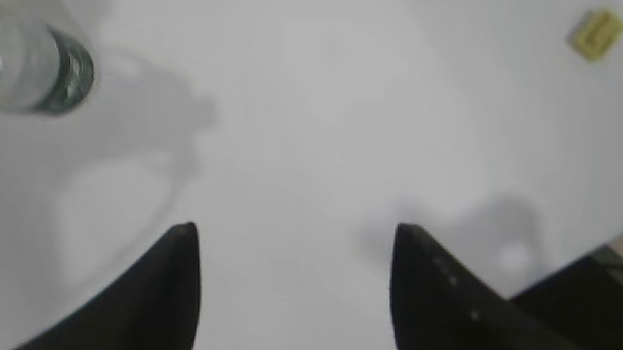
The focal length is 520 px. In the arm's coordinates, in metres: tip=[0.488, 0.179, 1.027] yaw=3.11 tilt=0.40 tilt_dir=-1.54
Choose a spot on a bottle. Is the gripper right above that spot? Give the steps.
Bottle: pixel (18, 69)
Where the gripper would land: (298, 181)
Offset right in the image ≈ -0.143 m
Offset up in the image ≈ 0.066 m
Image right, in the arm's axes = (cos(yaw), sin(yaw)) = (cos(3.11), sin(3.11)) = (-1.000, 0.032)
Image up, in the arm's axes = (-sin(yaw), cos(yaw)) = (-0.032, -1.000)
Move = offset right × image right + offset up × image up = -0.143 × (-1.000, 0.032) + 0.066 × (-0.032, -1.000) = (0.141, -0.071) m
New position = tip + move = (0.488, 0.179) + (0.141, -0.071) = (0.629, 0.108) m
Distance to move = √(0.141² + (-0.071)²) = 0.158 m
Lined up (within 0.02 m)? 0.158 ≥ 0.02, so no
